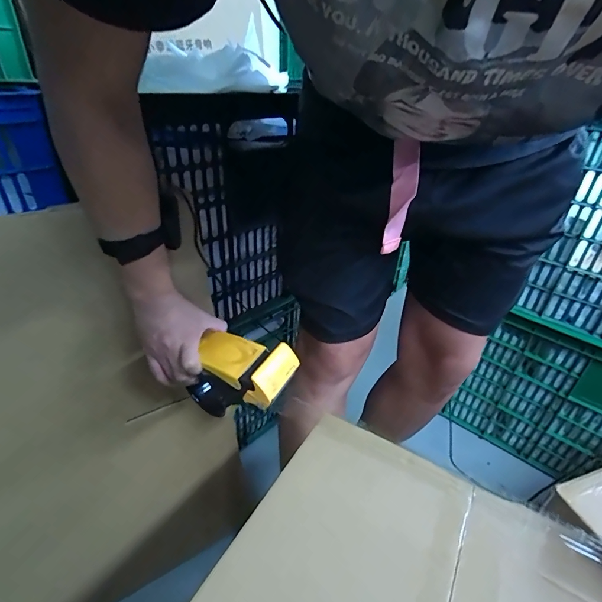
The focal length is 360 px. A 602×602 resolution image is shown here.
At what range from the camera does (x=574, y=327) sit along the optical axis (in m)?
0.75

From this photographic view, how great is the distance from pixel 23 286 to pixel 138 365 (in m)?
0.18

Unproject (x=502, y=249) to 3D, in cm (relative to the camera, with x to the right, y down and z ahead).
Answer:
(26.3, -6.7, 47.2)

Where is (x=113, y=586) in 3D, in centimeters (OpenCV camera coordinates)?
(-33.0, 50.2, 63.6)

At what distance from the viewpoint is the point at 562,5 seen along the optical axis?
18.1 cm

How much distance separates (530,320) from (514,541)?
23.07 inches

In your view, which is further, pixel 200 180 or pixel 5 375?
pixel 200 180

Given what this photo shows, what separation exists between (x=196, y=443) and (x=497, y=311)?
1.761ft

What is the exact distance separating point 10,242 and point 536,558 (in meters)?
0.63

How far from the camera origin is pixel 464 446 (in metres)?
1.00

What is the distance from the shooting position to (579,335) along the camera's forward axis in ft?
2.46

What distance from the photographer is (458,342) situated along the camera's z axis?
20.12 inches

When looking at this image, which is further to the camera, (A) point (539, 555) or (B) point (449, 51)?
(A) point (539, 555)

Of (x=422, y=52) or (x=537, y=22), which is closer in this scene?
(x=537, y=22)

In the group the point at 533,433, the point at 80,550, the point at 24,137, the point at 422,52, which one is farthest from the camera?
the point at 533,433

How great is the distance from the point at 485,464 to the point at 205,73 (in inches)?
41.83

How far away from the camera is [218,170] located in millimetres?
576

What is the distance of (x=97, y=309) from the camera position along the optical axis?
49.7 cm

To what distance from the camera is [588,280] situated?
0.71 metres

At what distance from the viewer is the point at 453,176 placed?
17.90 inches

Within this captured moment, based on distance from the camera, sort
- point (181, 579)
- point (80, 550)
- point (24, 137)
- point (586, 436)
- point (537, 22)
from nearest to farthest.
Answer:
point (537, 22), point (24, 137), point (80, 550), point (181, 579), point (586, 436)

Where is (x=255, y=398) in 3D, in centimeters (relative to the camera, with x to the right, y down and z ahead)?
(-5.4, 11.8, 43.5)

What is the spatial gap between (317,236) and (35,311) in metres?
0.38
